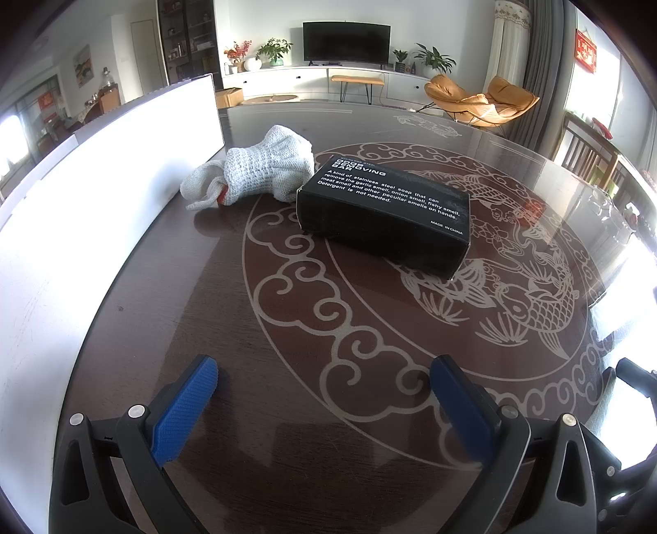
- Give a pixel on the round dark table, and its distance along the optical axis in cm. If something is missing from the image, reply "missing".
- (205,321), 13.0 centimetres
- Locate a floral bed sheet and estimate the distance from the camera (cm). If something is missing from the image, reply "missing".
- missing
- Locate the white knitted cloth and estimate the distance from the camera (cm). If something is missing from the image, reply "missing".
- (263,171), 17.3 centimetres
